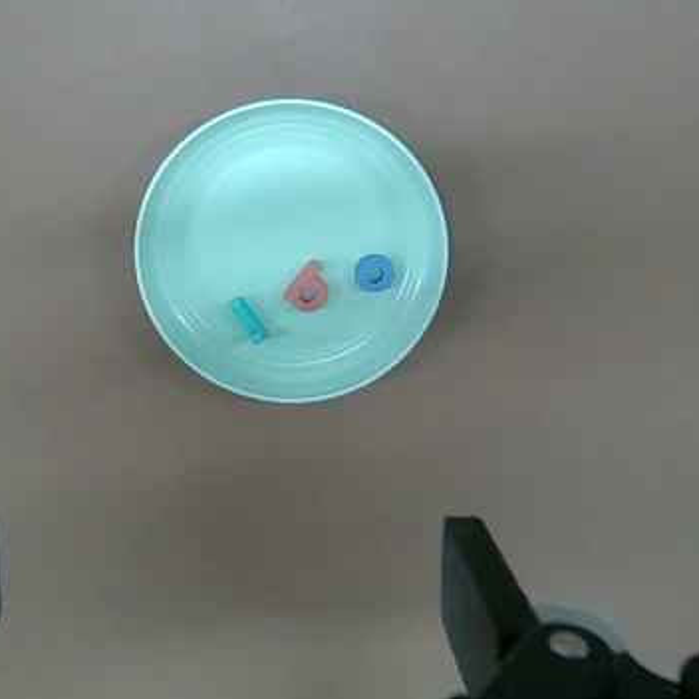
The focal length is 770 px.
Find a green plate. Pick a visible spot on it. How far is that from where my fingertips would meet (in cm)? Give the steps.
Where the fingertips would meet: pixel (221, 535), depth ≈ 16.4 cm
Green plate: pixel (284, 185), depth ≈ 49.9 cm
Ahead = object depth - fingertip depth = 49.9 - 16.4 = 33.5 cm
Right of the fingertips ≈ 2.0 cm
Down from the fingertips ≈ -10.1 cm
Total distance = √(ahead² + right² + down²) = √(33.5² + 2.0² + (-10.1)²) = 35.0 cm
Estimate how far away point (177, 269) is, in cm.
50.9
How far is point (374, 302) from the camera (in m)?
0.51
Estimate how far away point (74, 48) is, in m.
0.49
